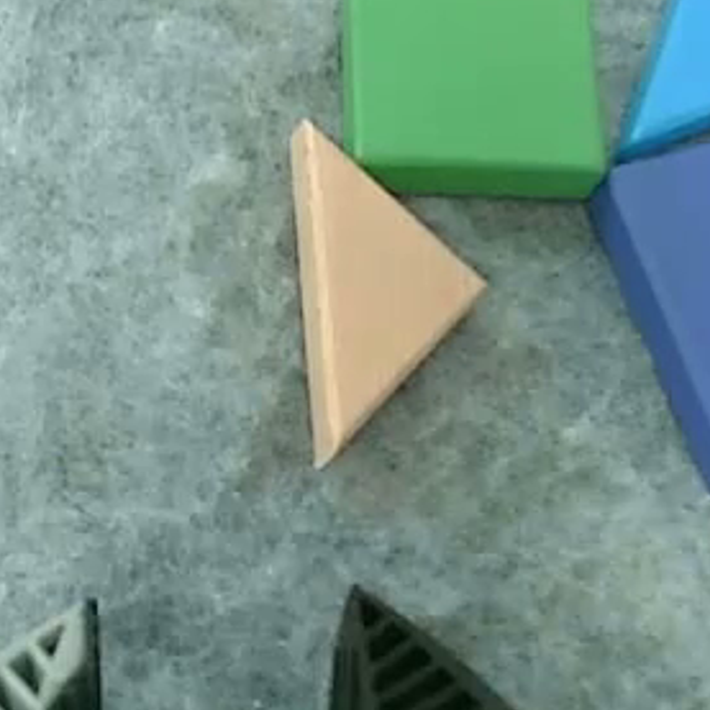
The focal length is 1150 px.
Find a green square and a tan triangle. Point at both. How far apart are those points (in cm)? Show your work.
Green square: pixel (472, 96), depth ≈ 16.1 cm
Tan triangle: pixel (388, 288), depth ≈ 15.3 cm
Difference in the image plane ≈ 3.1 cm
Depth difference = 16.1 - 15.3 = 0.8 cm
Straight-line distance = √(difference in the image plane² + depth difference²) = √(3.1² + 0.8²) = 3.2 cm
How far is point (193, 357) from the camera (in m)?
0.158
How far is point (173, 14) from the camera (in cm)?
17.0
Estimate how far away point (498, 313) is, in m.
0.164
